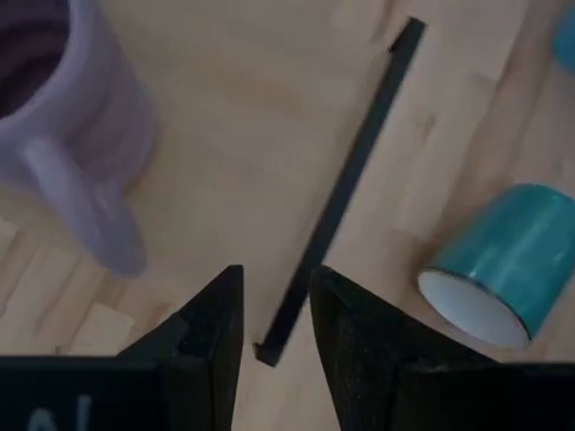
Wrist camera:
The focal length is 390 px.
Which way should the gripper move sideways to back away from the green mug, right or left, from the camera's view? Left
From the camera's point of view, which way should the gripper move to reach the handle, left or right? Left
Which side of the green mug needs a block so the handle can't slide sideways into it, left or right, from the camera's view? Left
